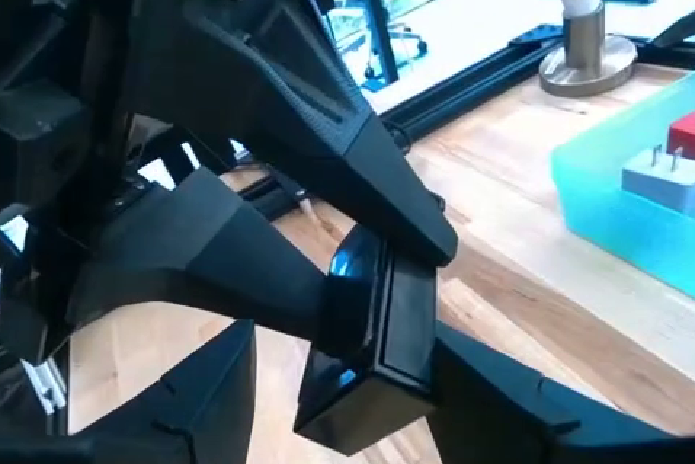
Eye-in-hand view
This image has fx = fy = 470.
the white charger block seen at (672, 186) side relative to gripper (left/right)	Right.
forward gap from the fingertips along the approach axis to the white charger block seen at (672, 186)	22.1cm.
